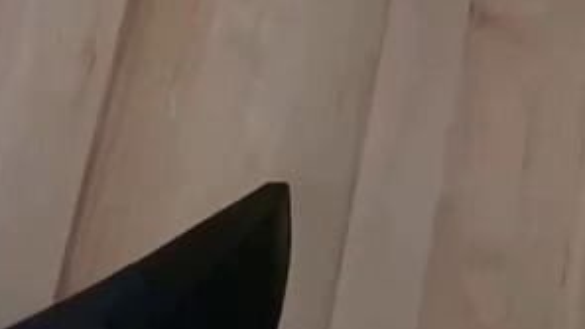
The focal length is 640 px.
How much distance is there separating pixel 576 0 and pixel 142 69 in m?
0.252

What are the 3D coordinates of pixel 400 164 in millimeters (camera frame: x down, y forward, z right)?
(0, 353, 61)

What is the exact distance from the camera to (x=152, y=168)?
0.348 meters

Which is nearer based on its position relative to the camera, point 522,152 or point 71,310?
point 71,310

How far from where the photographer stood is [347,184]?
352mm

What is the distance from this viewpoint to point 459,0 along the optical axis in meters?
0.355

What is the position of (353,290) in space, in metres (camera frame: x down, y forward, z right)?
(0.068, 0.351, 0.034)

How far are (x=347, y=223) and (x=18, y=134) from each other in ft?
0.567

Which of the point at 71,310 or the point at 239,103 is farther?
the point at 239,103

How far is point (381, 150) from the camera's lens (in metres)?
0.353

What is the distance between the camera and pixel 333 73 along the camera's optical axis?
13.86 inches

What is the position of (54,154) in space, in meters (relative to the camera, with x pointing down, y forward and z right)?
(-0.006, 0.346, -0.118)

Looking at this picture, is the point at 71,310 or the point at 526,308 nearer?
the point at 71,310

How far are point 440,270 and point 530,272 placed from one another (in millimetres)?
54

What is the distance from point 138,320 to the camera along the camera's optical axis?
0.217 ft

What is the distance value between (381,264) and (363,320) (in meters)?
0.031

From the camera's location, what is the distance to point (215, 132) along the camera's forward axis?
0.349 meters

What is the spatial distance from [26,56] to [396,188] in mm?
204

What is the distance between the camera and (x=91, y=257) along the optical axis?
13.64 inches

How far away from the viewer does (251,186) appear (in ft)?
1.148

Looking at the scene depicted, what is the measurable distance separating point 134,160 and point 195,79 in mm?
52
